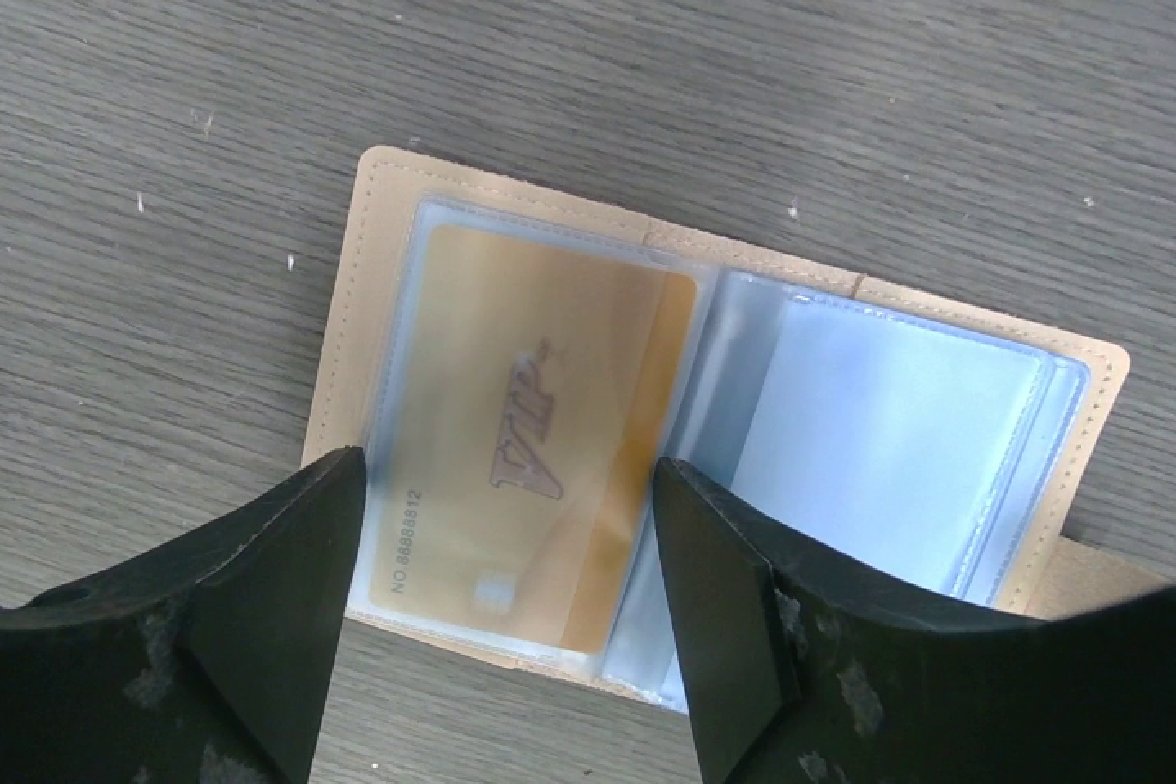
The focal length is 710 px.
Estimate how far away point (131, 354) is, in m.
0.16
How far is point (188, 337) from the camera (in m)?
0.16
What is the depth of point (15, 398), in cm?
16.2
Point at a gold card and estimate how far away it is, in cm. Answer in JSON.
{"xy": [548, 333], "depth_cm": 14.6}
